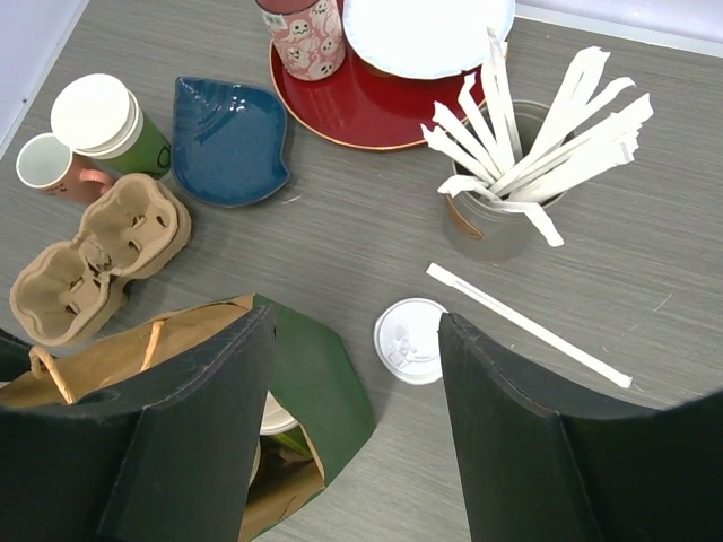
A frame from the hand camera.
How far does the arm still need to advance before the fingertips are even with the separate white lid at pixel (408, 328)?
That'd be 172 millimeters.

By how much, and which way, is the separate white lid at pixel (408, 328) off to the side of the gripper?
My estimate is 50 millimeters to the right.

